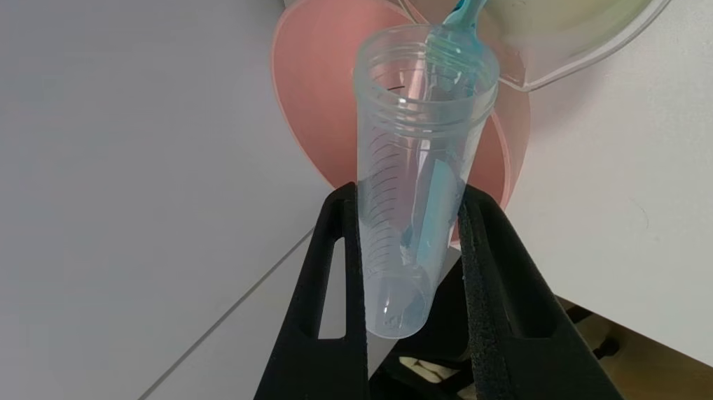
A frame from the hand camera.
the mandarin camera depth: mandarin not found
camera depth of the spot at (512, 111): 204 mm
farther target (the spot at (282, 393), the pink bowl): the pink bowl
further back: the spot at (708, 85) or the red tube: red tube not found
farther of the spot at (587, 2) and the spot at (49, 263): the spot at (49, 263)
